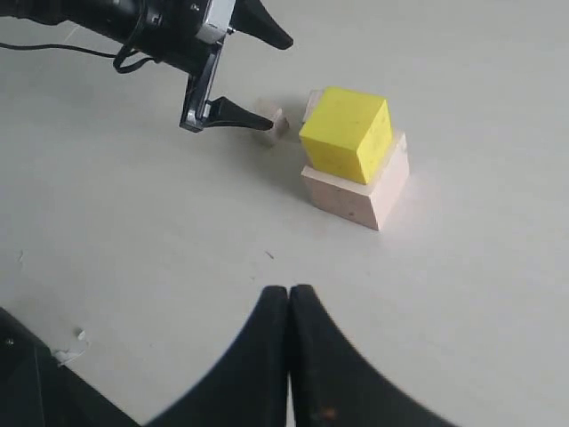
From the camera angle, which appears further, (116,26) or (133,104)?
(133,104)

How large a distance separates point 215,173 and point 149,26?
0.772 feet

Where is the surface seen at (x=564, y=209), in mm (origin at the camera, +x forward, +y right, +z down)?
(437, 278, 13)

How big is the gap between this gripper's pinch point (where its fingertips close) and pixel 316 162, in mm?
322

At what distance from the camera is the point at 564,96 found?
497 mm

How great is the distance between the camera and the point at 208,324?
490 millimetres

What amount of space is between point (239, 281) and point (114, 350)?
0.166 meters

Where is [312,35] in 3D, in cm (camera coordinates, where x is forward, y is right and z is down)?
(67.2, 4.4, -24.6)

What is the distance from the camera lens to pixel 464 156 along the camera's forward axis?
19.58 inches

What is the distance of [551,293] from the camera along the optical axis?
403mm

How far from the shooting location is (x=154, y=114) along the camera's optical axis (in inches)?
27.27

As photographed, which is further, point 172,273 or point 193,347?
point 172,273

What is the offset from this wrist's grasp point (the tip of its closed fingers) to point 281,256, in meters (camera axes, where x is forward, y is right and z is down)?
(0.384, -0.004, 0.036)

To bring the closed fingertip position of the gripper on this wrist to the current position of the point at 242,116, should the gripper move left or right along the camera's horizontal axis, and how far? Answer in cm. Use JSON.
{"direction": "left", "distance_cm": 4.6}

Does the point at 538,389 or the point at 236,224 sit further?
the point at 236,224

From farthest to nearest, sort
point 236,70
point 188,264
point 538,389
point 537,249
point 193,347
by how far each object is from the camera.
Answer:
1. point 236,70
2. point 188,264
3. point 193,347
4. point 537,249
5. point 538,389

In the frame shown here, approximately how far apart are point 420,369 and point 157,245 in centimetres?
34.3

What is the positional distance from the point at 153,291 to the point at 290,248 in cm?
17.7

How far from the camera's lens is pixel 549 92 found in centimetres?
50.4

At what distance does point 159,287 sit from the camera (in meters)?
0.533

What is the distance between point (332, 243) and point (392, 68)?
0.262 m

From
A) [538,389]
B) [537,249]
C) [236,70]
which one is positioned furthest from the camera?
[236,70]

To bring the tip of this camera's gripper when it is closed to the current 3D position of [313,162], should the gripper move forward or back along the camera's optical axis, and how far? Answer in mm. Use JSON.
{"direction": "forward", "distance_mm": 318}

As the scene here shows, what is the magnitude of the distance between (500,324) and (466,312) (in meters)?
0.030

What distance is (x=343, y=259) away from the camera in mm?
480

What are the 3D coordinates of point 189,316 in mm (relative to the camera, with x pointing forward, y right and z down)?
(502, -107, 137)

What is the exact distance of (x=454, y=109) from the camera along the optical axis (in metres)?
0.532
